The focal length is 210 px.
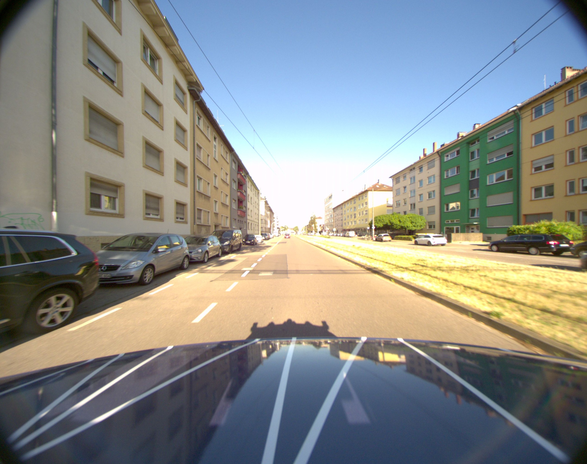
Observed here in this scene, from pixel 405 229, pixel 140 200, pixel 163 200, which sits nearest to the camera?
pixel 140 200

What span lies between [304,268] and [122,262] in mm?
6304

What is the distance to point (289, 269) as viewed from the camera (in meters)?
9.31

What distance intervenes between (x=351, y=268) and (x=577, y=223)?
25.6m

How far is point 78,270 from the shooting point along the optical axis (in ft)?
13.1

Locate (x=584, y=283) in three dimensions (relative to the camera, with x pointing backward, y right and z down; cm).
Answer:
(-550, 774, 130)

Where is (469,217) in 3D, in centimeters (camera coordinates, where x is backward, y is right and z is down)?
(-3047, 2580, -252)

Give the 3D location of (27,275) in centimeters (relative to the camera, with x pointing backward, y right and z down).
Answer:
(-320, -415, 64)

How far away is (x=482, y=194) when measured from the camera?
28.0m

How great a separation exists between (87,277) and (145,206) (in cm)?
1020

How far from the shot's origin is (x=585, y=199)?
18.3m

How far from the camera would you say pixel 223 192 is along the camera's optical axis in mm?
27605

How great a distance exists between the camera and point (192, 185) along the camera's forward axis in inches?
732

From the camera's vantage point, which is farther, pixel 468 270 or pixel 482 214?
pixel 482 214

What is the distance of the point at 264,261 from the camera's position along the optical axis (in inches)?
472

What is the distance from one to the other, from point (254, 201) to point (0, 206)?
48212mm

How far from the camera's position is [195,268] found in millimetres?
10126

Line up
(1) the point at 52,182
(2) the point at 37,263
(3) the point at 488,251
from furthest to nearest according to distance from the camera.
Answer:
1. (3) the point at 488,251
2. (1) the point at 52,182
3. (2) the point at 37,263

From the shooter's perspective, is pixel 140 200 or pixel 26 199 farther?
pixel 140 200

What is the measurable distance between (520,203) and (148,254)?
34822 mm

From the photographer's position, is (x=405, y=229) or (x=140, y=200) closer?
(x=140, y=200)

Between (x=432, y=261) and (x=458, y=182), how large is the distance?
100ft

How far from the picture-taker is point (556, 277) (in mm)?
6214
